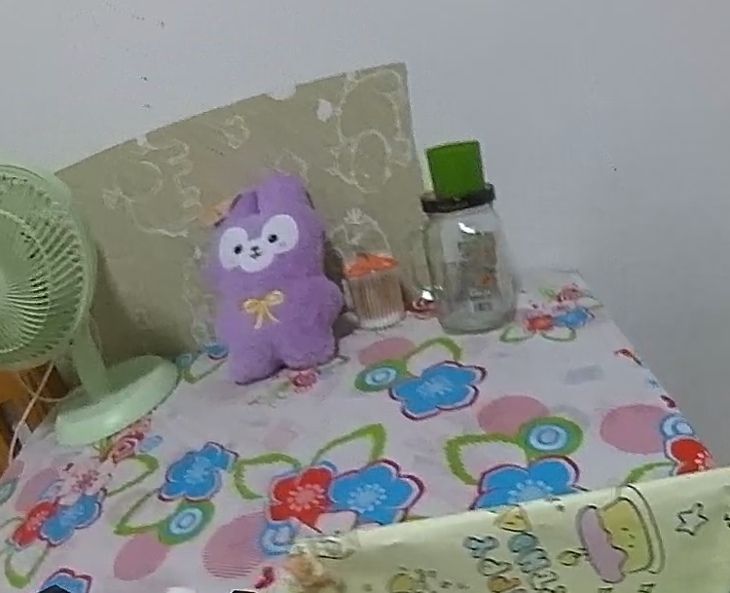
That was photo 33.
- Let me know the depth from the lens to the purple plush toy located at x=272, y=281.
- roughly 613 mm
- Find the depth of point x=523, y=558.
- roughly 210 mm
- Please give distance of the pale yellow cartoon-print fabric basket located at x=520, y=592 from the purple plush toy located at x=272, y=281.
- roughly 449 mm
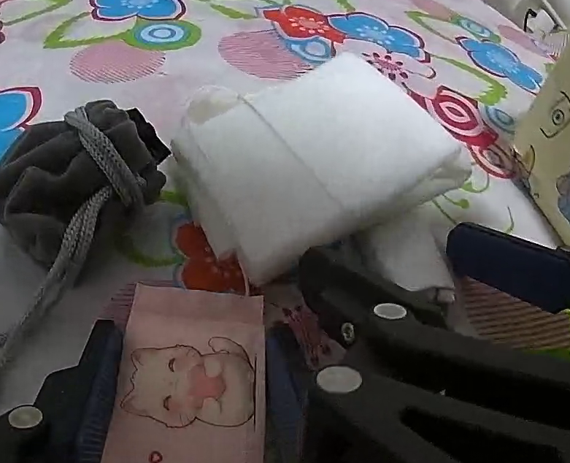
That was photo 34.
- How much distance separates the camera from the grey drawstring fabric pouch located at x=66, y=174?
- roughly 122 mm
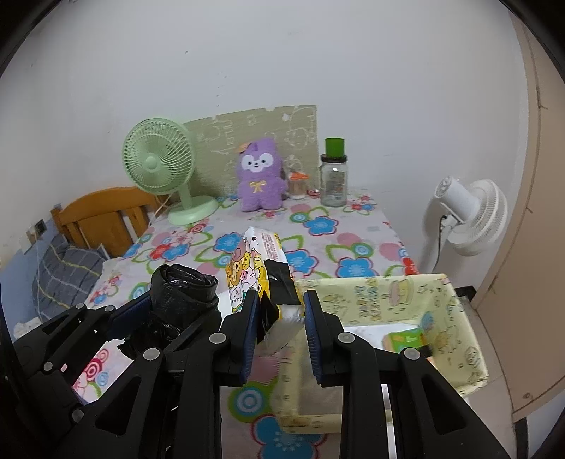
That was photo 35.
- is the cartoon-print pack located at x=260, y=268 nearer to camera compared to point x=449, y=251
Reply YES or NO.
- YES
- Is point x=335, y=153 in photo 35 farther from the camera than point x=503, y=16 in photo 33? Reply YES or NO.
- NO
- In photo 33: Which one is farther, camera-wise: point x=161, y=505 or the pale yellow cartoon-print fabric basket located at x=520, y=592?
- point x=161, y=505
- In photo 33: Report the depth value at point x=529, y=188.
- roughly 683 mm
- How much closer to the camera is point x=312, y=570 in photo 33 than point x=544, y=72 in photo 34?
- 111 mm
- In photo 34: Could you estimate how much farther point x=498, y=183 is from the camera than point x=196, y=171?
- roughly 60 mm
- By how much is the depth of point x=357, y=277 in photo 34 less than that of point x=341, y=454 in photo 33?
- 344 mm
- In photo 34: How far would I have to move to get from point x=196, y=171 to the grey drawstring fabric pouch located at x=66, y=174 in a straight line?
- roughly 43 mm
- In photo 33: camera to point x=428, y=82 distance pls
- roughly 652 mm
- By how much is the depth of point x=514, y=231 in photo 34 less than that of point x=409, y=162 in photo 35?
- 439 mm
